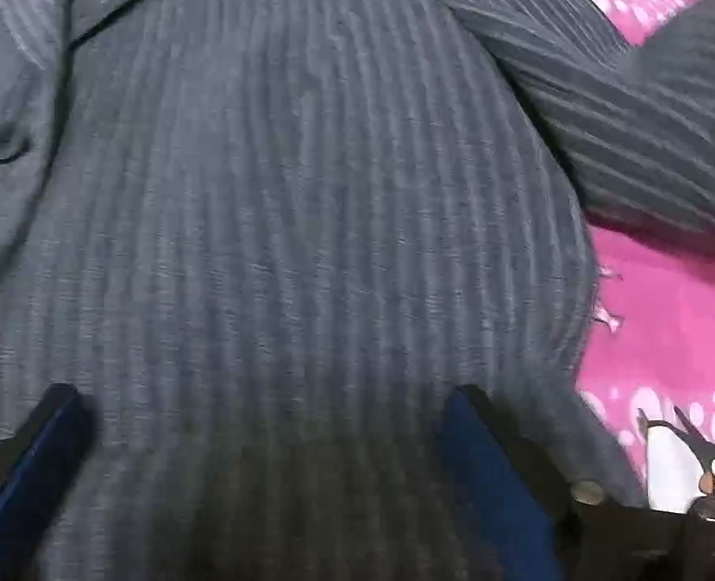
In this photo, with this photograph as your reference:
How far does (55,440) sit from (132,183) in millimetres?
87

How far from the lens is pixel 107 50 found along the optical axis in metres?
0.173

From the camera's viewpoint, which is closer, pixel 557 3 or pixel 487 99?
pixel 487 99

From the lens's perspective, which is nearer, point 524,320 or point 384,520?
point 384,520

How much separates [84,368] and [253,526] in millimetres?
56

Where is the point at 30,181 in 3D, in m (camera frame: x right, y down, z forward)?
(-0.110, -0.037, 0.134)

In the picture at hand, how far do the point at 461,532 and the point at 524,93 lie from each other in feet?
0.461

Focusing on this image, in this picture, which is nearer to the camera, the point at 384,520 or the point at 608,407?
the point at 384,520

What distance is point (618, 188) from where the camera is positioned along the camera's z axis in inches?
5.69

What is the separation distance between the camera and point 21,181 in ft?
0.440

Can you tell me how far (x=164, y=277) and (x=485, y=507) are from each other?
97 mm

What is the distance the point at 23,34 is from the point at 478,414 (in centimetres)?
24.1

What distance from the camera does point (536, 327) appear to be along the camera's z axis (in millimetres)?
122

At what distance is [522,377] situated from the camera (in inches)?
4.64

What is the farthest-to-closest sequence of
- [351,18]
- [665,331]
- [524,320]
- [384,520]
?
1. [351,18]
2. [665,331]
3. [524,320]
4. [384,520]

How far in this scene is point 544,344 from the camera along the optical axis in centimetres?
12.0

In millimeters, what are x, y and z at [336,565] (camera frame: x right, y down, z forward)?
(-2, 60, 94)

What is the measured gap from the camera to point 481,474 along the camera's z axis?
94 millimetres

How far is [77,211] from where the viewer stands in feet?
0.430

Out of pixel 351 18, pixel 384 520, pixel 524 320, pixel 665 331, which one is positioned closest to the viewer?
pixel 384 520

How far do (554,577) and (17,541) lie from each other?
9.2 centimetres

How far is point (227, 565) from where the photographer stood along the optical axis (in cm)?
9.0

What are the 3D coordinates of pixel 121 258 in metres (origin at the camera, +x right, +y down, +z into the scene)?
(-0.065, -0.009, 0.123)
